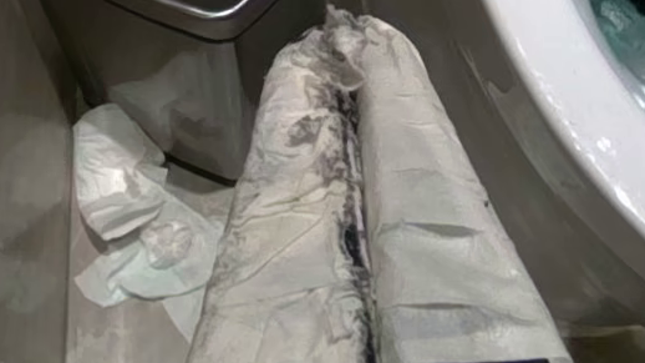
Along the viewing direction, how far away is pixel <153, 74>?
approx. 645 mm
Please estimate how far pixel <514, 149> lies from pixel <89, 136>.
approx. 476 mm
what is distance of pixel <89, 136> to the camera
approx. 774 mm
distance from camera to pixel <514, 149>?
approx. 425 mm
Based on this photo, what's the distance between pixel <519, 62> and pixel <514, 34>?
approx. 16 mm
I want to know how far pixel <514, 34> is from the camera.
approx. 400 mm
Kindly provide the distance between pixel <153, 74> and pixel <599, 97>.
approx. 371 mm
